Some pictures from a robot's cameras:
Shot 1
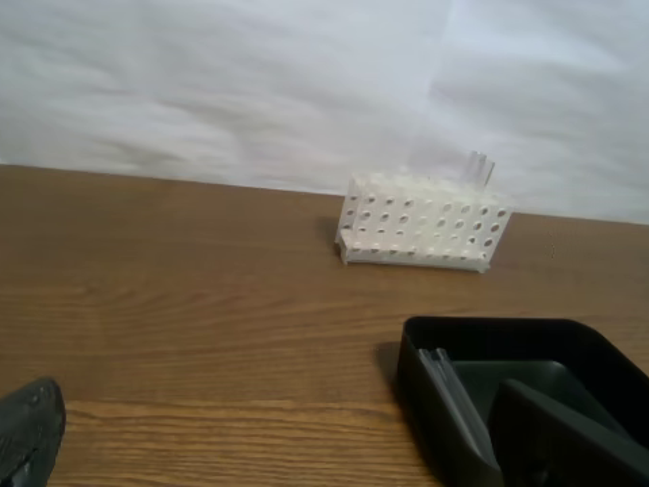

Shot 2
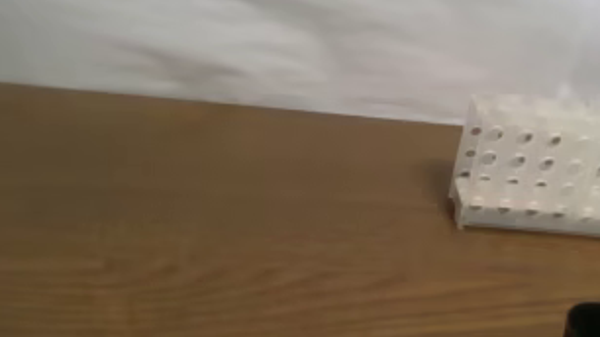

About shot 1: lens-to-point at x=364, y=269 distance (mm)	507
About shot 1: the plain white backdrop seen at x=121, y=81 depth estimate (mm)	535
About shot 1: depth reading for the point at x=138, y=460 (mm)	253
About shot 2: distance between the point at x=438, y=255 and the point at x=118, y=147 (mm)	279
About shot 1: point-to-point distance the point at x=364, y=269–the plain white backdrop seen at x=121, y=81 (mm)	388
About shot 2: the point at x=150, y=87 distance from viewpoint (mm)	647
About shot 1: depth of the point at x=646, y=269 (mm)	659
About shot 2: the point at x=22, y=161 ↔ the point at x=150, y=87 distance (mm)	165
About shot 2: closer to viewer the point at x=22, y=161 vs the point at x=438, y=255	point at x=438, y=255
